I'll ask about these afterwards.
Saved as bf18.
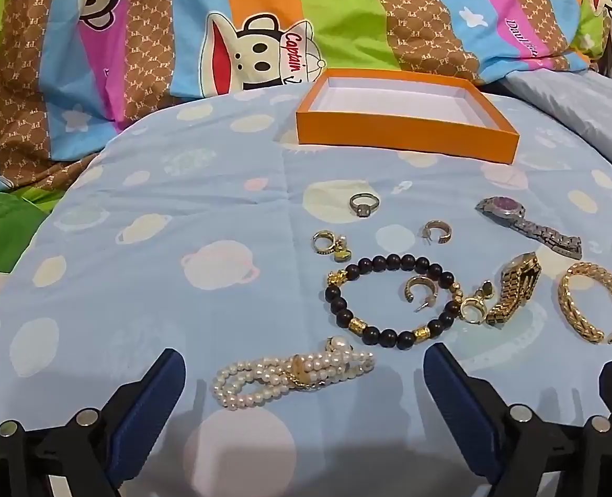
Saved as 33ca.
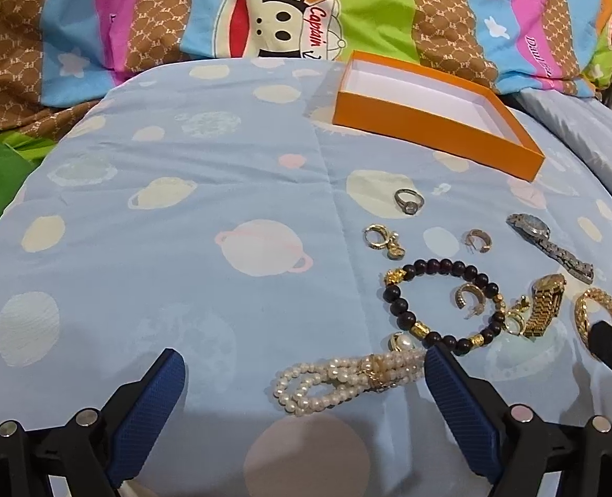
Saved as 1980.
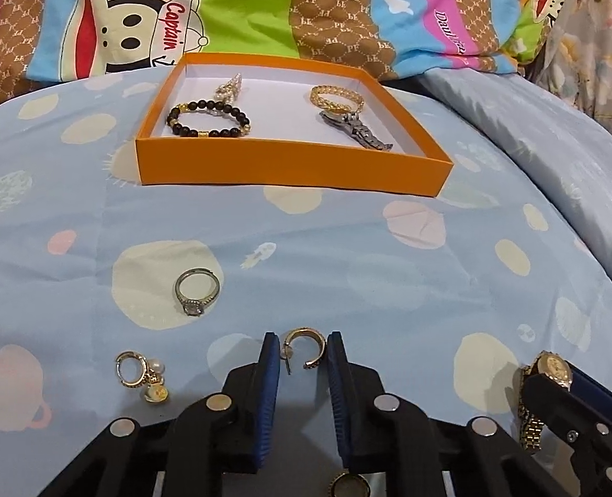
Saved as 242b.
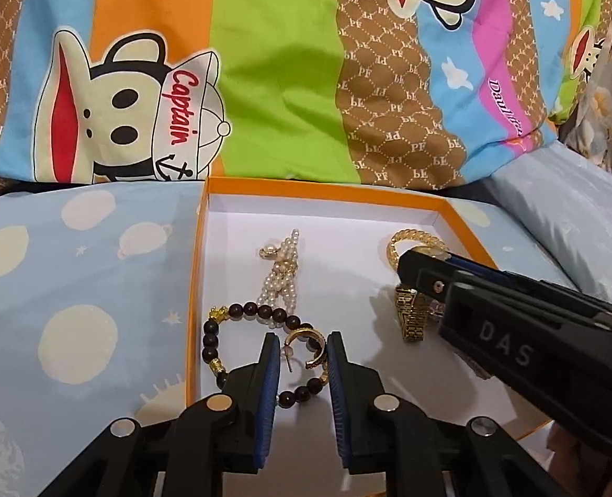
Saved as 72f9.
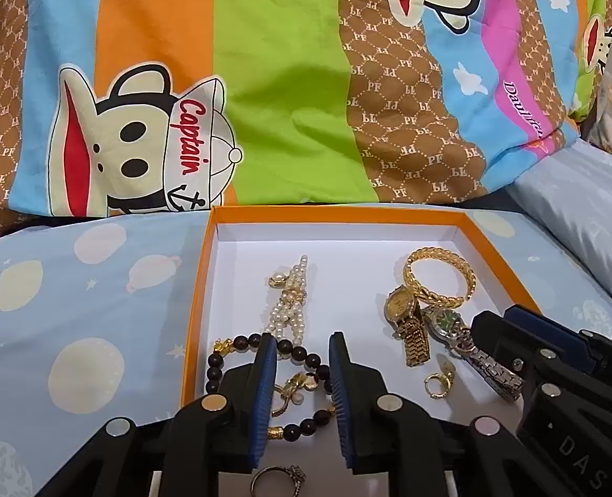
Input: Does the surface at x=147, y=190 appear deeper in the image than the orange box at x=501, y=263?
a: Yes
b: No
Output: a
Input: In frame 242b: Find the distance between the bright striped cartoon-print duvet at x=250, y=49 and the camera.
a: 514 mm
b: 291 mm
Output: b
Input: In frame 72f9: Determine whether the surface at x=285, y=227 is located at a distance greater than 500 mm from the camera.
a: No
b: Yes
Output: a
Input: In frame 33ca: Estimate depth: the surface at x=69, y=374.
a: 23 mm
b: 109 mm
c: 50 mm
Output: b
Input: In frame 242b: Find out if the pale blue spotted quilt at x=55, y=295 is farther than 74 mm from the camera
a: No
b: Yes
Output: b
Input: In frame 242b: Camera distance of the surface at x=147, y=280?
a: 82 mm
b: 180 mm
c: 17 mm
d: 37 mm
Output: b
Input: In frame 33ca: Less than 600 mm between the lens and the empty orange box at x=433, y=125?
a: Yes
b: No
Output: a
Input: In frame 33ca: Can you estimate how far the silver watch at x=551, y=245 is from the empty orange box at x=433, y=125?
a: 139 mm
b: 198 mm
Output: a
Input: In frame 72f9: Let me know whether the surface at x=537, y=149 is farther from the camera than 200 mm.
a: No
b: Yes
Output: b
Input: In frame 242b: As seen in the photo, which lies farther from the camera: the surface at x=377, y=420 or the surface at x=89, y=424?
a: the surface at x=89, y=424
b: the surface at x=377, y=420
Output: a
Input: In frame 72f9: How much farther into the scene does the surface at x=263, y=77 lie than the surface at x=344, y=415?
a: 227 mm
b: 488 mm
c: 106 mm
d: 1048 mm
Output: a
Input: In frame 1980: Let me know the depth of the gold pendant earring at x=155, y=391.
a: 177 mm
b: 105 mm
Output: b
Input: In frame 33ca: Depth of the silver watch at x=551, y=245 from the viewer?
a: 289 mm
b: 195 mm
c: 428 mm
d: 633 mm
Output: b
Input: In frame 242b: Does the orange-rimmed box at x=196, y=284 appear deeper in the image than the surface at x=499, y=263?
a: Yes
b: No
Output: b
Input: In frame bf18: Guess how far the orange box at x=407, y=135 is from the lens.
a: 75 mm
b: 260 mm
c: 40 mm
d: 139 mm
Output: b
